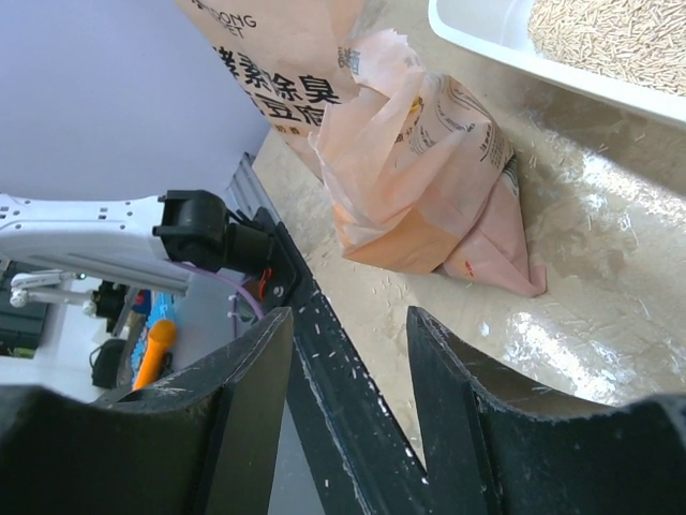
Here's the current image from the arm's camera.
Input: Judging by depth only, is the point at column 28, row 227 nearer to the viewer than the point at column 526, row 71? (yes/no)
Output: no
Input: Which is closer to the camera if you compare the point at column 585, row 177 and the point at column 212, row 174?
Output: the point at column 585, row 177
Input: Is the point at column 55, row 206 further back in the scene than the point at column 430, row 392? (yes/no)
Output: yes
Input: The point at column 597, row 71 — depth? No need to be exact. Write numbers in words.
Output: twenty-seven centimetres
